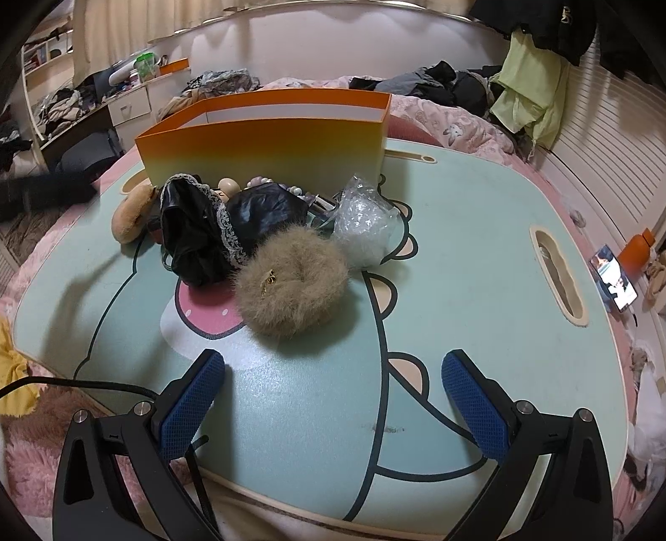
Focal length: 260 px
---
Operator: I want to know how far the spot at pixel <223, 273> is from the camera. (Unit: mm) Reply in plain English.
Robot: Roughly 135 mm.
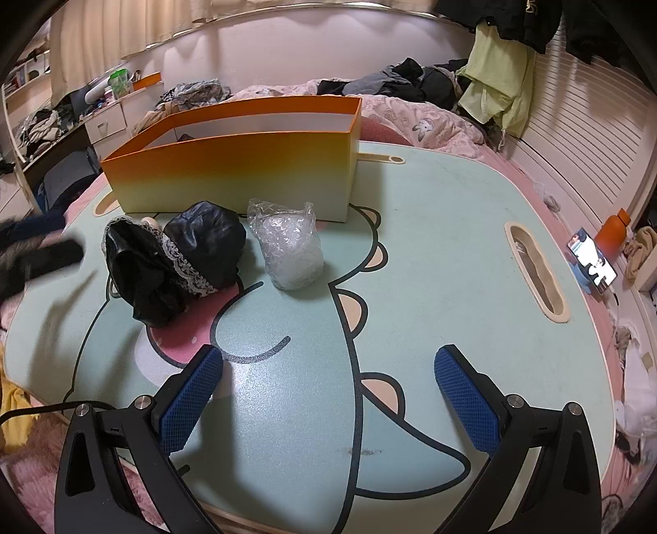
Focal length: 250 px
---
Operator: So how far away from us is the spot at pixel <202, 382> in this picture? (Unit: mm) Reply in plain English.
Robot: I'd estimate 84 mm.
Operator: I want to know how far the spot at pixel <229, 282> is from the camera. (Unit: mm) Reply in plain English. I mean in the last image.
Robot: That's 137 mm.
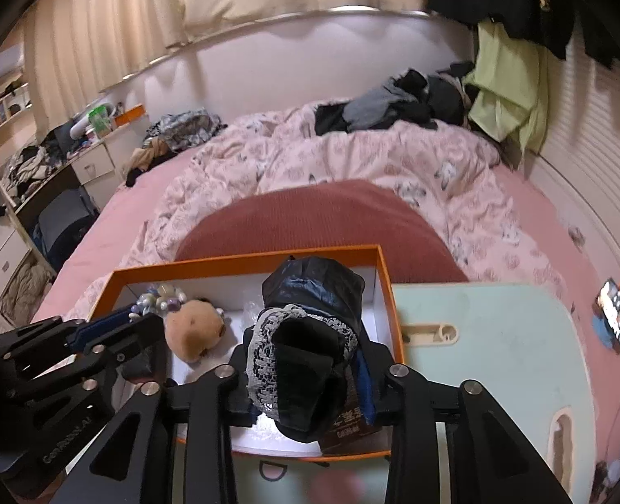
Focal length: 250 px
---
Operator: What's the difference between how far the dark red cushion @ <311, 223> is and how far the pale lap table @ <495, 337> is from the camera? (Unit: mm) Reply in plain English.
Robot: Depth difference is 108 mm.
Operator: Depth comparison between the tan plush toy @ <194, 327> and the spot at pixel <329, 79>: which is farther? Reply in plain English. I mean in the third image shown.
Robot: The more distant is the spot at pixel <329, 79>.
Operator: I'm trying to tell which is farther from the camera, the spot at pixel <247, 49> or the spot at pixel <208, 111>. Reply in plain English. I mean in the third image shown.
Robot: The more distant is the spot at pixel <208, 111>.
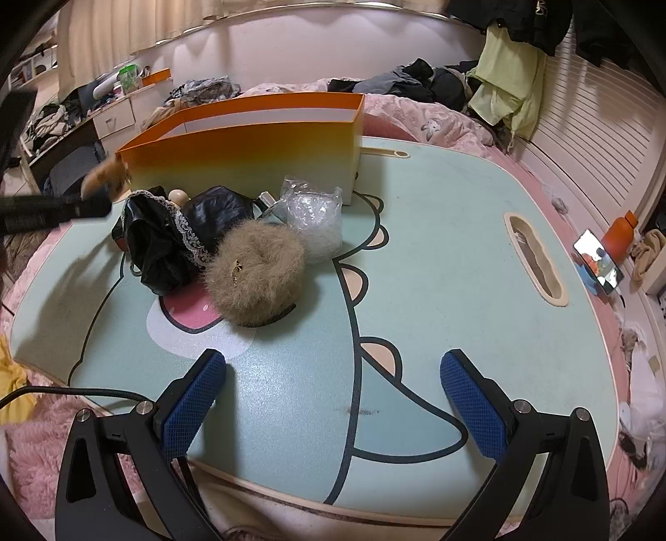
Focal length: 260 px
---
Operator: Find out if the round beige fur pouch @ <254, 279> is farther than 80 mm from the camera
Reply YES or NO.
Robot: YES
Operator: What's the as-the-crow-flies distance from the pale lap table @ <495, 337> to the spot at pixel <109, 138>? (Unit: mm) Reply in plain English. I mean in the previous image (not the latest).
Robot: 1552 mm
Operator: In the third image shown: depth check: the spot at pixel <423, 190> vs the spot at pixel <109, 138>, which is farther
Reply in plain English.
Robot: Farther: the spot at pixel <109, 138>
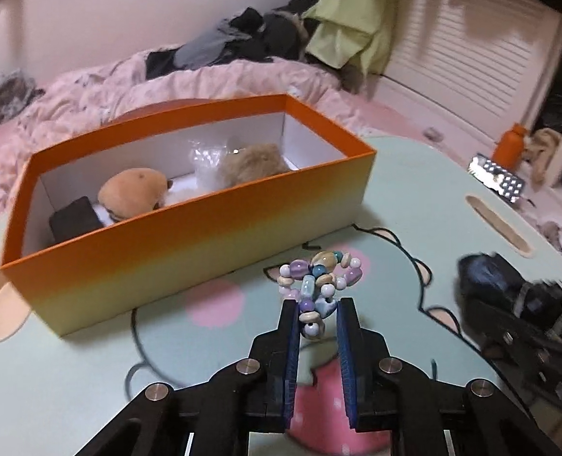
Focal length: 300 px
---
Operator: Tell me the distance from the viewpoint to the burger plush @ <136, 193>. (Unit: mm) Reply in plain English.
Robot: Somewhere near 202 mm.
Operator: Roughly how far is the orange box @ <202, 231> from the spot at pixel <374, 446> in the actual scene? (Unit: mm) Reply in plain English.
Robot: The distance is about 143 mm.
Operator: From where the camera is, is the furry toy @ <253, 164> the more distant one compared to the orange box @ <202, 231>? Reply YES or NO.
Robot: YES
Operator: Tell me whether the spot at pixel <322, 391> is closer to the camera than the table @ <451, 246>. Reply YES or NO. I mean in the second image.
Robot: YES
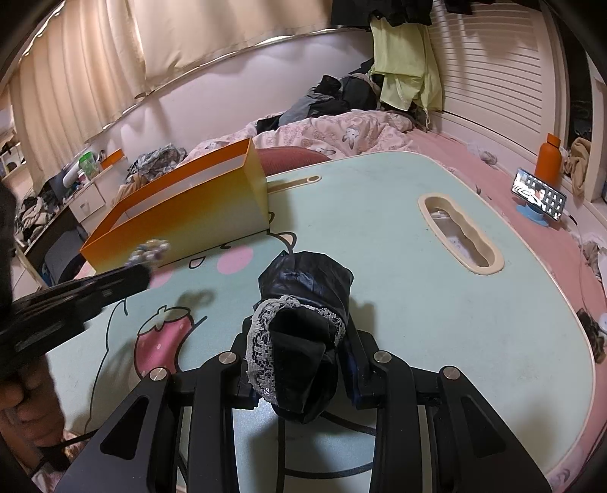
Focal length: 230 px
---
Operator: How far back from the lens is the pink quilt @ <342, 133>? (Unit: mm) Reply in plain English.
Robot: Somewhere near 618 mm.
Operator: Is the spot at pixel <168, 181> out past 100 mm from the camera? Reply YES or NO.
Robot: YES
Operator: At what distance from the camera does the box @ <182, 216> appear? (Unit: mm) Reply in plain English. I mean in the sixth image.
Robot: Around 179 mm.
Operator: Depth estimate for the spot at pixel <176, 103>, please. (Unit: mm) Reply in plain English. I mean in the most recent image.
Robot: That's 1065 mm.
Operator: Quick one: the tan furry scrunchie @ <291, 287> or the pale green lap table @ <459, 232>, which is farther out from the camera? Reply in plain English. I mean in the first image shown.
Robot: The pale green lap table, by depth.
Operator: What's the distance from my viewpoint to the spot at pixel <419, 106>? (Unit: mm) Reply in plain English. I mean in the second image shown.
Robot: 570 mm or so.
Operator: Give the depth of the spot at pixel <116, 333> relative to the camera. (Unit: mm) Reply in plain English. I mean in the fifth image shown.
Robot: The camera is 152 mm from the spot at pixel <116, 333>.
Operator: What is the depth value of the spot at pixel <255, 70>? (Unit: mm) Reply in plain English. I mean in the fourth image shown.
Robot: That's 986 mm.
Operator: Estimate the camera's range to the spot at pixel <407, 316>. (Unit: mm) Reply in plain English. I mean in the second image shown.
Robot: Roughly 126 mm from the viewpoint.
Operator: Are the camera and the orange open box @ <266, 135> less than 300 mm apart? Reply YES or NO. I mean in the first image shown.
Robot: YES
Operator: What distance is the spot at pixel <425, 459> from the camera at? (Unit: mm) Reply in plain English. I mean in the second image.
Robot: Estimated at 79 mm.
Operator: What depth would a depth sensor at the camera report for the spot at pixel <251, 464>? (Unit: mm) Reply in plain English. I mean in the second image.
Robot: It's roughly 80 mm from the lens.
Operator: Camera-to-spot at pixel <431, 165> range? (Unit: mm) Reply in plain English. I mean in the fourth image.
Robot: Looks like 243 mm.
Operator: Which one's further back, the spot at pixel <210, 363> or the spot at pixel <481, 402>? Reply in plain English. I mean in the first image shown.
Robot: The spot at pixel <210, 363> is the more distant one.
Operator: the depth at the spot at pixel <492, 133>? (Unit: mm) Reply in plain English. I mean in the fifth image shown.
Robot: Approximately 657 mm.
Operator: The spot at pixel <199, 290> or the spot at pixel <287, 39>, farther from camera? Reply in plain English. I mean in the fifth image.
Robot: the spot at pixel <287, 39>
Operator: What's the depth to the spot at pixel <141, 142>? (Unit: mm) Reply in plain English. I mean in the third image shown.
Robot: It's 1121 mm away.
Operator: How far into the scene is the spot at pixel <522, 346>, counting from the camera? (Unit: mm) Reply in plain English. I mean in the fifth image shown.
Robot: 104 mm, roughly.
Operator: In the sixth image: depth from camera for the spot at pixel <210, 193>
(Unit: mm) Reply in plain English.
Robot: 171 mm or so.
